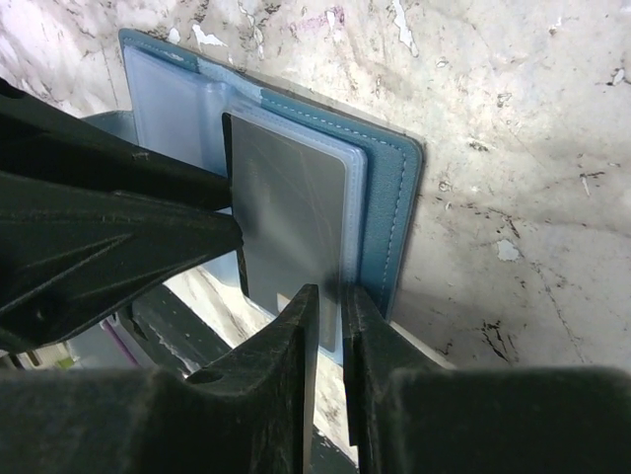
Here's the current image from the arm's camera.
For the point at (461,74) and the card holder at (389,197), whose distance to the camera is larger? Format: JSON
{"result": "card holder at (389,197)"}
Camera distance of the point at (214,365) in cm? Format: JSON
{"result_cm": 8.2}
The point at (500,96) is how far from the camera in cm? Format: JSON
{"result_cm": 9.1}
camera distance: the point at (445,358) less than the point at (503,177)? Format: JSON
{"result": false}
What's the camera depth reading for the point at (600,83) in cm? Format: JSON
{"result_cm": 7.6}
Q: distance between the card holder at (389,197) and the point at (600,83) in cm? Format: JSON
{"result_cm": 5.9}
Depth to the point at (375,282), please. I need it in cm. Format: JSON
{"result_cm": 13.9}
